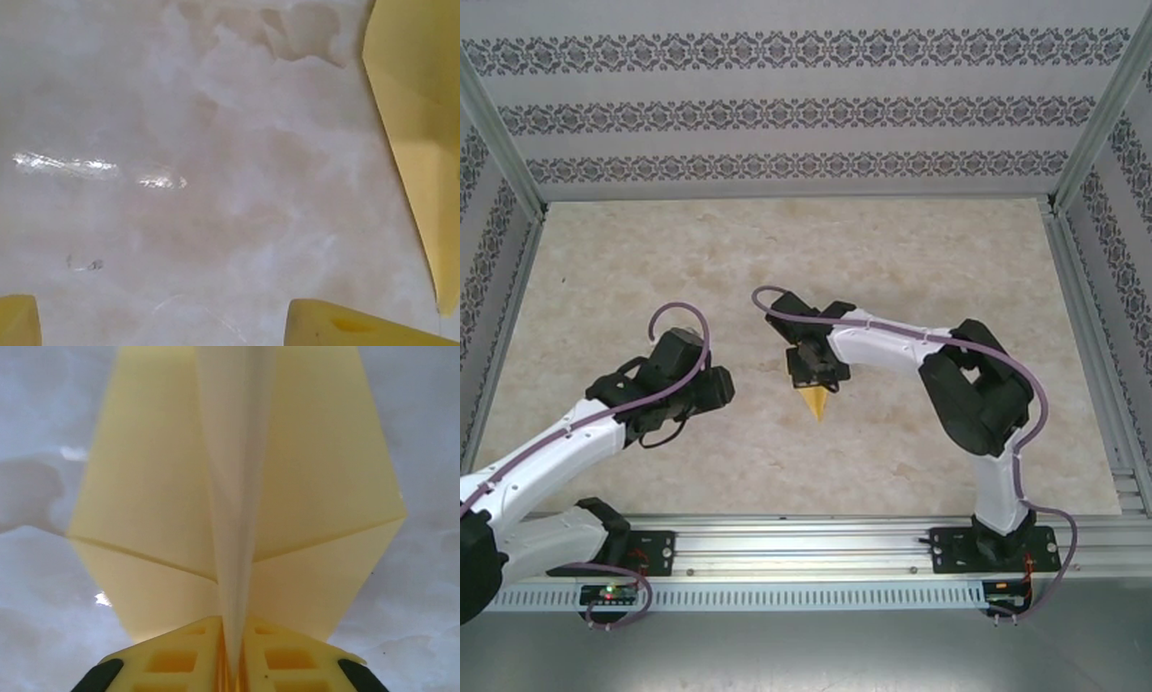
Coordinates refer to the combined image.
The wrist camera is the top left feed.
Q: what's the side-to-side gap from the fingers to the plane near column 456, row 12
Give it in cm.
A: Right: 13.7 cm.
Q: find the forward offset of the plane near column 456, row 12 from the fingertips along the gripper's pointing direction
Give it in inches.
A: 6.8 in.
